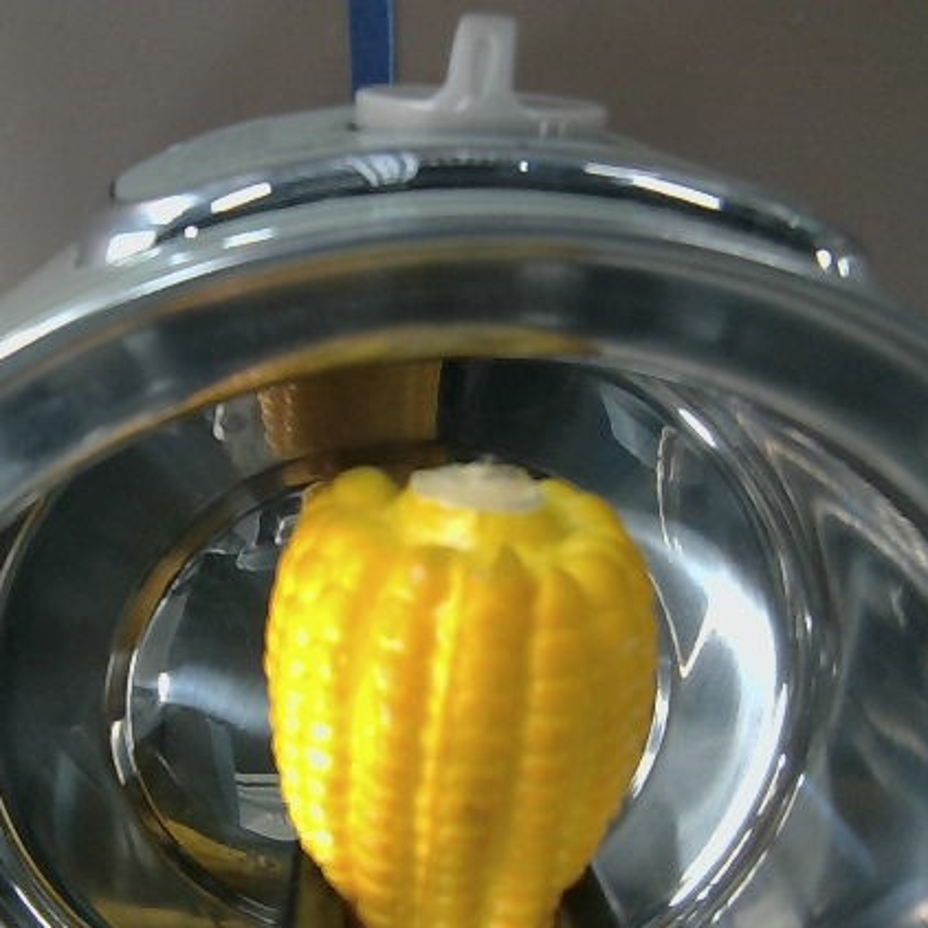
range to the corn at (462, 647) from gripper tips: 6.2 cm
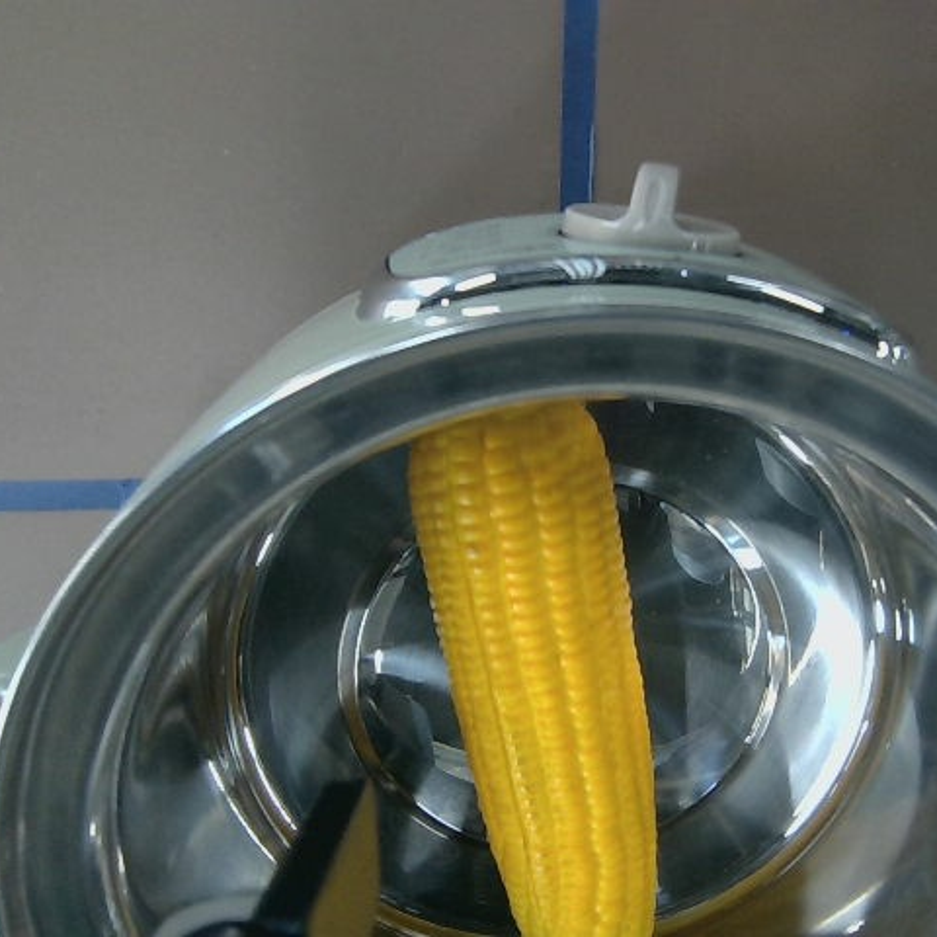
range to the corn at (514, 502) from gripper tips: 6.8 cm
